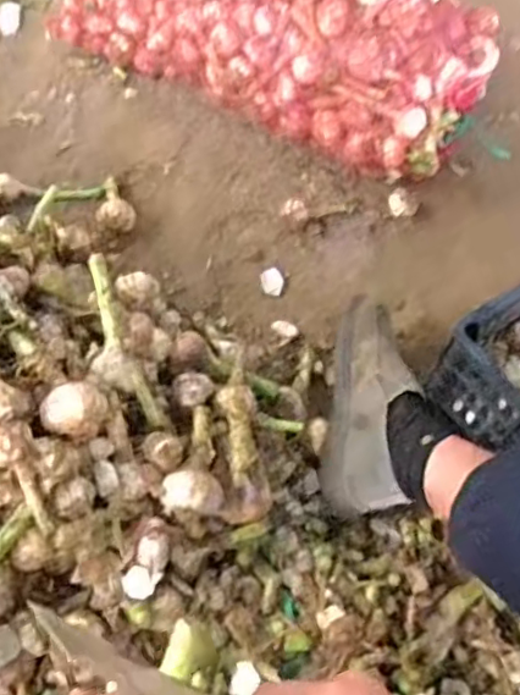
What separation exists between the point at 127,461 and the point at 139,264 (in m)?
0.385

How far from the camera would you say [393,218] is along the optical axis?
42.56 inches

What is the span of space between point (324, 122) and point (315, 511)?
56.2cm

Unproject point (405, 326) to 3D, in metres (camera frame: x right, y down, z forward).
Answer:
(0.211, -0.031, 1.008)

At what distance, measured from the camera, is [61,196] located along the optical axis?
1.032 metres

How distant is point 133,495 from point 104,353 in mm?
150

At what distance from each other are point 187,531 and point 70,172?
2.157 feet

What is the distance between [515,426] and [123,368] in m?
0.405

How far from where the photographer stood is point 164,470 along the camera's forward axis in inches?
28.30

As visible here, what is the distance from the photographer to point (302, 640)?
72.1cm

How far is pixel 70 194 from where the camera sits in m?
1.036

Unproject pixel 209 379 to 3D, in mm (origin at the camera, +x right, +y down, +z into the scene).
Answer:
(-60, 37, 815)

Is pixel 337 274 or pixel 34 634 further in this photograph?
pixel 337 274

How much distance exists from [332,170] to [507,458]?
2.143ft

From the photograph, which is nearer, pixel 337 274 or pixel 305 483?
pixel 305 483

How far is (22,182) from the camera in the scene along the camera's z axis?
104.6cm

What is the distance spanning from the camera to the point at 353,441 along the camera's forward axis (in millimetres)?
806

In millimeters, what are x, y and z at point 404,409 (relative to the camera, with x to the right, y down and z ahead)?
(162, 69, 787)

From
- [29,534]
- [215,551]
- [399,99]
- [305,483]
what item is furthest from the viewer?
[399,99]

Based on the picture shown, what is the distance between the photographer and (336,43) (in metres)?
0.956

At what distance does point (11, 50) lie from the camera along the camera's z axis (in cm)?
124.3

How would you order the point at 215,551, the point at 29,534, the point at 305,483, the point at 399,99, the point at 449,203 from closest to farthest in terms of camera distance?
1. the point at 29,534
2. the point at 215,551
3. the point at 305,483
4. the point at 399,99
5. the point at 449,203

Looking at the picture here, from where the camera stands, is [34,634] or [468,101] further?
[468,101]
